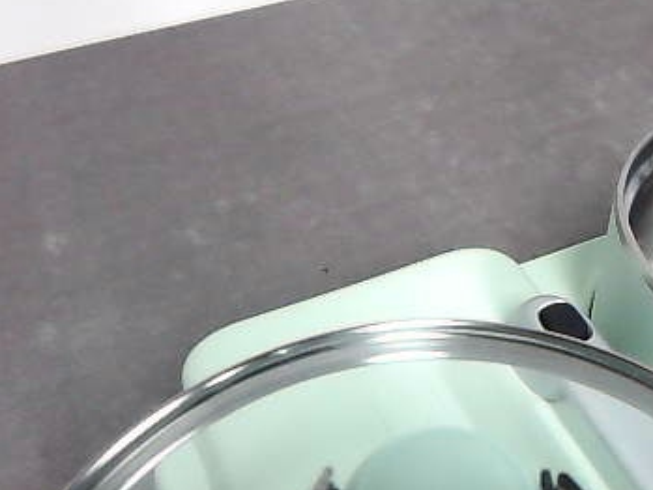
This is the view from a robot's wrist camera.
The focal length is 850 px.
Question: What depth does the camera see point [522, 238] at, in m?
Answer: 0.531 metres.

Question: Looking at this photo, what's the depth of point [552, 313], in m?
Answer: 0.329 metres.

Question: Based on this photo, what's the distance between point [247, 461] and point [180, 137], in m?
Answer: 0.329 metres.

Question: Find the distance between point [88, 75] and the camera. In m, please.
Answer: 0.666 metres.

Question: I need to know which is nearer the camera, point [180, 137] or point [247, 461].
Answer: Point [247, 461].

Question: What's the z-distance of point [420, 416] from the camera, in m?
Answer: 0.327 metres.

Question: What is the depth value of point [556, 421], in m?
Answer: 0.333 metres.

Question: Quick check: how far is point [420, 416] from point [88, 75], in m?
Answer: 0.440 metres.

